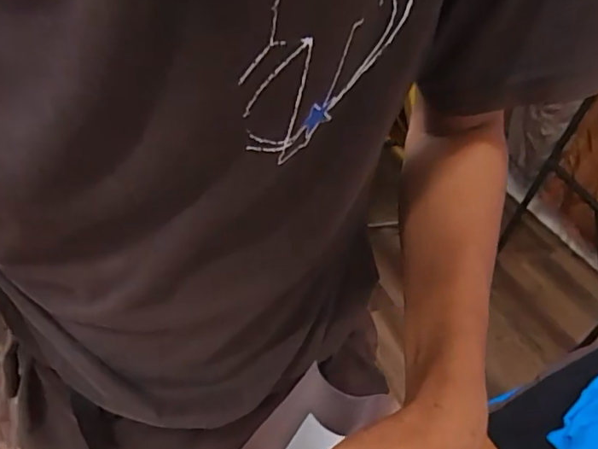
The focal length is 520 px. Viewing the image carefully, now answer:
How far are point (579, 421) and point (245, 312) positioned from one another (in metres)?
0.821

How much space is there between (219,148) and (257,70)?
1.69 inches

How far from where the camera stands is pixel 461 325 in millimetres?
259

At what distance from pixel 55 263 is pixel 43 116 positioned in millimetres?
101

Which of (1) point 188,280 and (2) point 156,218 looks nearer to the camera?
(2) point 156,218

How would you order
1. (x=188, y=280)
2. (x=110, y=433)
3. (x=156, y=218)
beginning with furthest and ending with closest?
(x=110, y=433)
(x=188, y=280)
(x=156, y=218)

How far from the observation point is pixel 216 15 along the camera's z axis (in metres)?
0.208

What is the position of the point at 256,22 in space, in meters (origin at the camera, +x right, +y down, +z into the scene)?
(-0.016, -0.077, 0.211)

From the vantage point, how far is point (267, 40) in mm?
215

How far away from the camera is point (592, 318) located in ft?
6.249

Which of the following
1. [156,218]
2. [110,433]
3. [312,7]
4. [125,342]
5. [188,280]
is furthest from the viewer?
[110,433]

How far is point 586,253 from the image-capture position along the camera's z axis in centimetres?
205.5

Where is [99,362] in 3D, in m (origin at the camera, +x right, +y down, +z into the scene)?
(-0.135, 0.094, 0.351)

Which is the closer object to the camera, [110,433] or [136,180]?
[136,180]

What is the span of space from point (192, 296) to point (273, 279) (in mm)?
50

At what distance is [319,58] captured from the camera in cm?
22.5

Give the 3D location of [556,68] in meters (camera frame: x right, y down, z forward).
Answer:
(0.146, -0.087, 0.298)

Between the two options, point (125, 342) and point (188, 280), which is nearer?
point (188, 280)

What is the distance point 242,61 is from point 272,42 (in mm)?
14

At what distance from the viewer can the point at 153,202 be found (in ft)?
0.858

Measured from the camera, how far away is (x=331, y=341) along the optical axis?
403mm

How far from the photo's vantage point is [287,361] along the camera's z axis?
1.247 feet

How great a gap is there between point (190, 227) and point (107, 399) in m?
0.158
